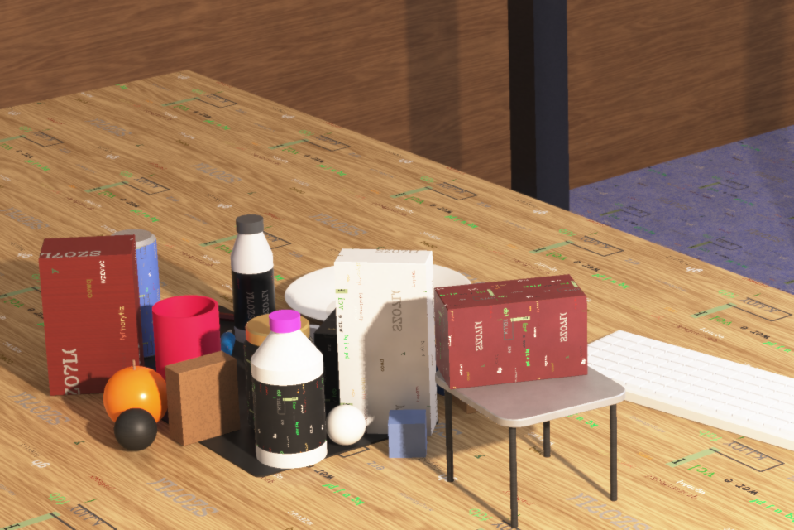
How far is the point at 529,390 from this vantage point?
2374 millimetres

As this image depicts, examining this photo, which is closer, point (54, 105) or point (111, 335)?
point (111, 335)

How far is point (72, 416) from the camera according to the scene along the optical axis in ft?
8.66

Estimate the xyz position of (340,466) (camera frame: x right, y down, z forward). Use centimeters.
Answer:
(-5.5, 19.5, 249.9)

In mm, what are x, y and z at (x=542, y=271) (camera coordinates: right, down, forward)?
(170, 7, 3008)

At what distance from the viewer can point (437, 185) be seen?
10.920ft

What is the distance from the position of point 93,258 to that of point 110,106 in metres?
1.12

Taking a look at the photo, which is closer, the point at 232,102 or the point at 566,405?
the point at 566,405

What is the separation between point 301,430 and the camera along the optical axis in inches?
97.77

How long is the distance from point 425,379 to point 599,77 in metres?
3.62

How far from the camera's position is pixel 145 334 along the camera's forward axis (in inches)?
108.88

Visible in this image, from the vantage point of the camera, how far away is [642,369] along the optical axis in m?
2.66

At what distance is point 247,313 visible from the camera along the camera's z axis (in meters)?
2.80

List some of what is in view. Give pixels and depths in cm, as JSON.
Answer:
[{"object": "ball", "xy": [135, 429], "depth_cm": 252.8}]

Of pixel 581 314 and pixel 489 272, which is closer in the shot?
pixel 581 314

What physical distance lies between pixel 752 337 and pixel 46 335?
75.5cm

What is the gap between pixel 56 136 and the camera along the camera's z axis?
360.3 cm

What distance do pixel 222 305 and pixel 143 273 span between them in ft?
0.66
